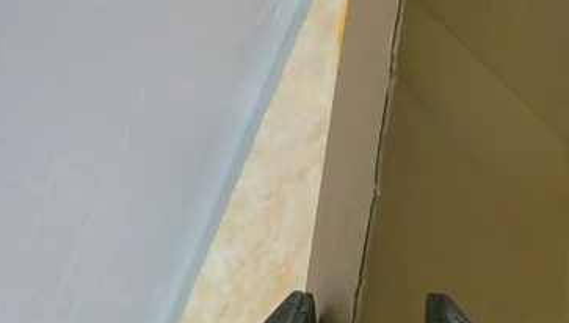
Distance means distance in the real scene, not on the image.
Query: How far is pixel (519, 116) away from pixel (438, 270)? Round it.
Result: 7 cm
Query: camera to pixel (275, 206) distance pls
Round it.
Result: 53 cm
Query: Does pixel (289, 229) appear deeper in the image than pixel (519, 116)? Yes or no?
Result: yes
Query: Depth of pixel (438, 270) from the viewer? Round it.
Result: 20 cm
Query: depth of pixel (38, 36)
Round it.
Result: 48 cm
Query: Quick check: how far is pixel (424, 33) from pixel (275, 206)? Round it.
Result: 34 cm
